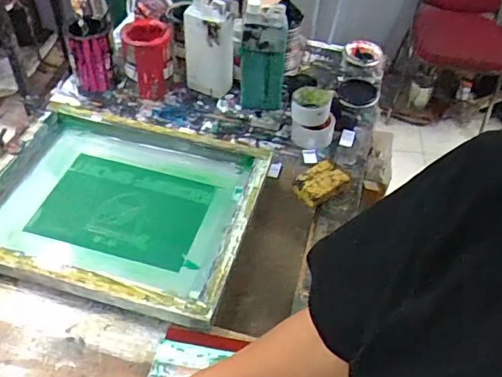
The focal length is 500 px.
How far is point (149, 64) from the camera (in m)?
1.099
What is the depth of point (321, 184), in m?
0.976
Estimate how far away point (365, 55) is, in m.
1.350
